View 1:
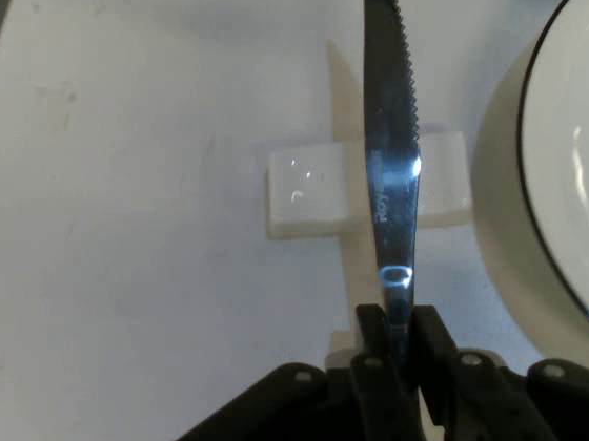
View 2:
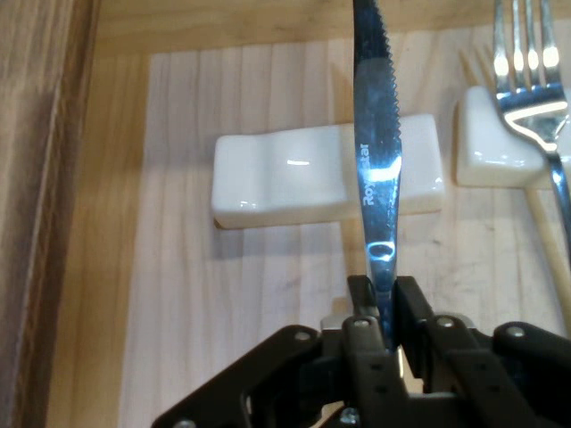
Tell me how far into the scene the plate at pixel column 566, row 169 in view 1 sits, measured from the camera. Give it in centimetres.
roughly 22.9 cm
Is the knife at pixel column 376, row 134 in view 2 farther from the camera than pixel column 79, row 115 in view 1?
no
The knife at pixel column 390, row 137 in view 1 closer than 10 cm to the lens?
no
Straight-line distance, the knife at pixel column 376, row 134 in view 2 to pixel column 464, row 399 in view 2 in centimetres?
roughly 9.9 cm
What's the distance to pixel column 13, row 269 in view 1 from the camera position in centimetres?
roughly 27.0 cm
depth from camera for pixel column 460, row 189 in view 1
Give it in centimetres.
roughly 23.4 cm
